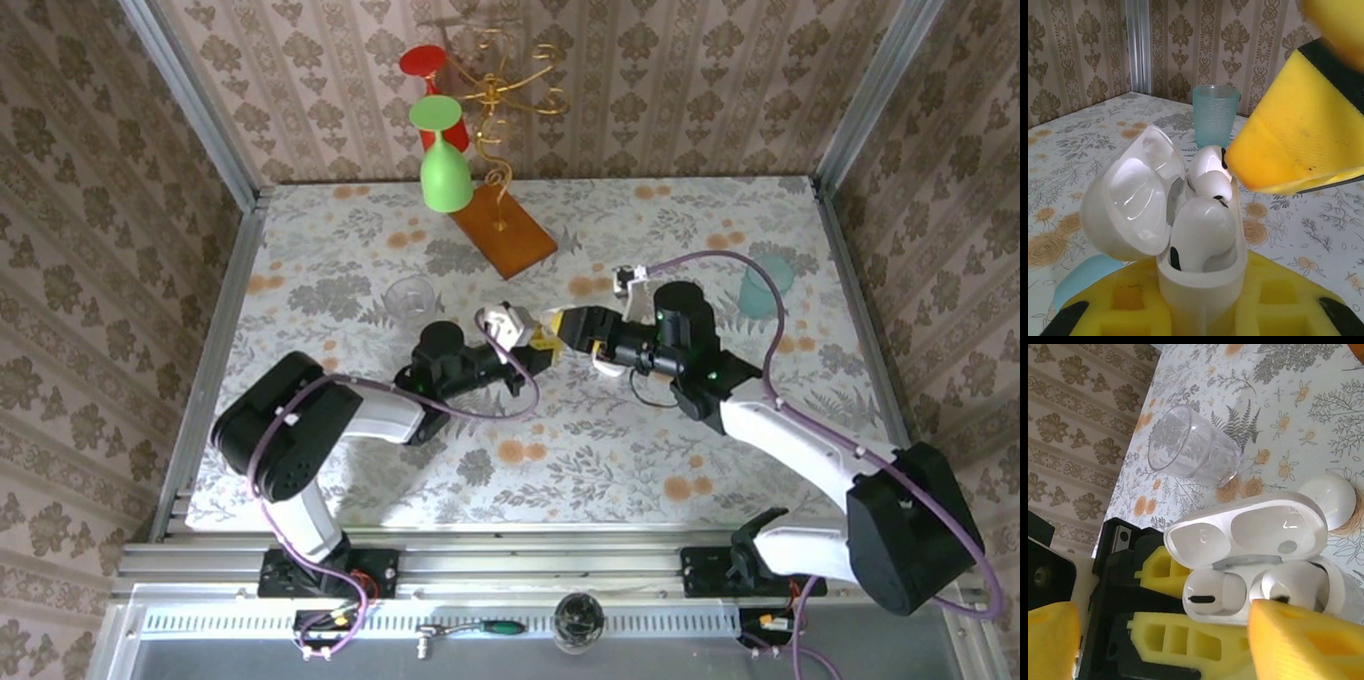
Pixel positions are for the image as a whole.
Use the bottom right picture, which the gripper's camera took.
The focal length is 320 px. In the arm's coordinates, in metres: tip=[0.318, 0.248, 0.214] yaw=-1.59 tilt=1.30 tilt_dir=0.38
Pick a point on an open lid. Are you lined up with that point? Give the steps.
Open lid: pixel (1246, 532)
Going straight down, the gripper lands at: (1224, 628)
Gap right in the image ≈ 0.021 m
Gap up in the image ≈ 0.024 m
Image right, in the arm's axes = (cos(yaw), sin(yaw)) = (cos(-1.59), sin(-1.59)) = (-0.019, -1.000)
Image up, in the arm's axes = (-sin(yaw), cos(yaw)) = (1.000, -0.019)
Move = gap right × image right + gap up × image up = 0.021 × (-0.019, -1.000) + 0.024 × (1.000, -0.019) = (0.024, -0.021) m
Target = tip + move = (0.318, 0.248) + (0.024, -0.021) = (0.342, 0.227) m
Length of the move = √(0.024² + (-0.021)²) = 0.032 m
Lined up (within 0.02 m)? 0.032 ≥ 0.02, so no
